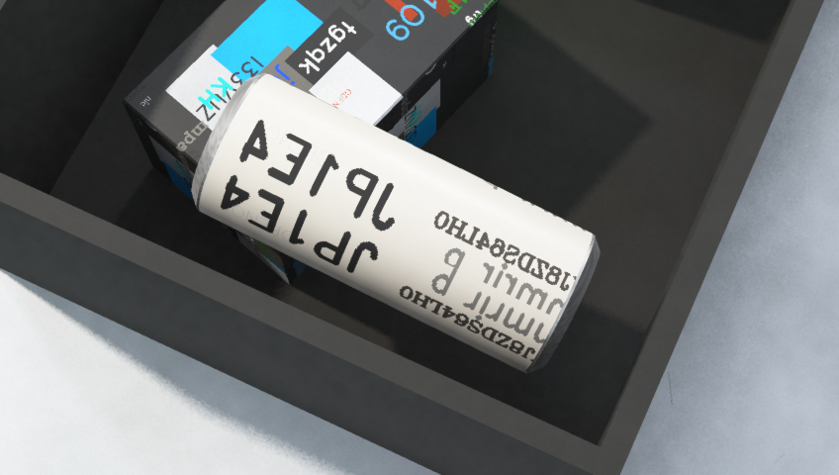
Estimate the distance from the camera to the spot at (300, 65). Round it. 55 cm
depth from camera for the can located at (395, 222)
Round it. 49 cm
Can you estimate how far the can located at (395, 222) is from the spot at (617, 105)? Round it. 17 cm
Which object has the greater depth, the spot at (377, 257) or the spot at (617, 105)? The spot at (617, 105)
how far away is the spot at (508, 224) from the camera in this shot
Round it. 49 cm
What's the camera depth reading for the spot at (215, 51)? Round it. 55 cm
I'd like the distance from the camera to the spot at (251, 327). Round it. 48 cm
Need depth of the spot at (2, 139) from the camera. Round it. 55 cm
